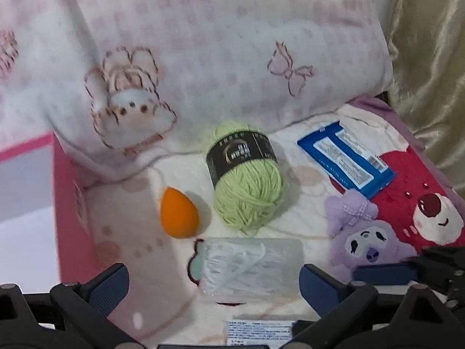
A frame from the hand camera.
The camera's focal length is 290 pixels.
<question>A point further along the ray from the pale green yarn ball past the orange teardrop sponge lies on which side of the orange teardrop sponge, left or right?</question>
<answer>left</answer>
<question>If this photo were rotated 180 degrees, which side of the pale green yarn ball would the orange teardrop sponge be on: left or right?</question>
<answer>right</answer>
